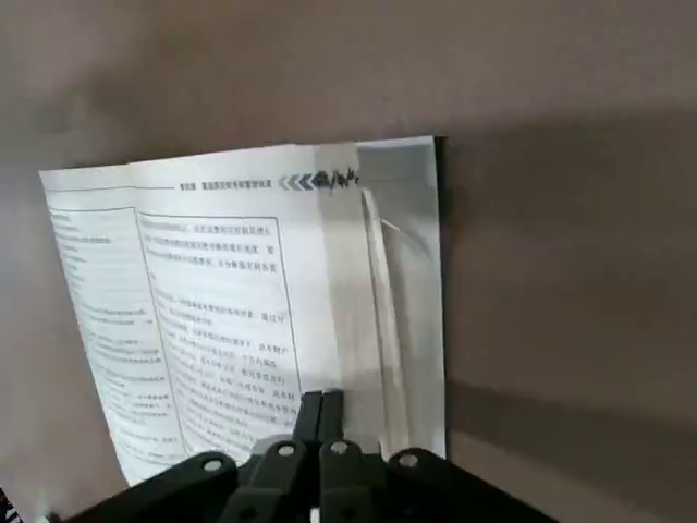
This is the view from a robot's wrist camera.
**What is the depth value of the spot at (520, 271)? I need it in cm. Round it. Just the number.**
14

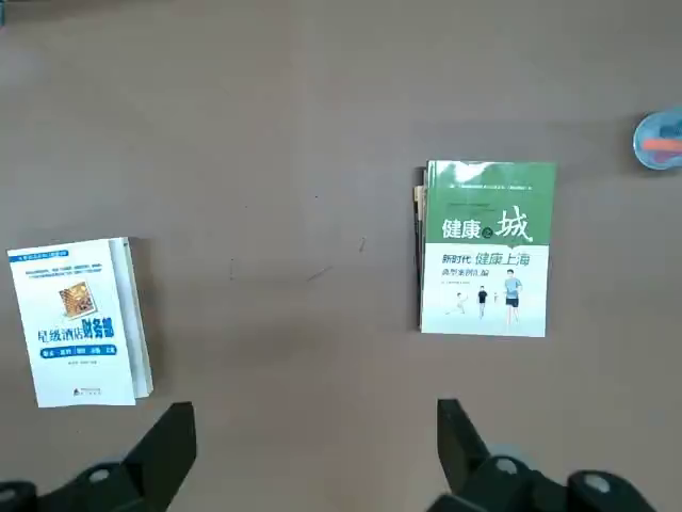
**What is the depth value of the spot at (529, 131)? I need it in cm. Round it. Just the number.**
59

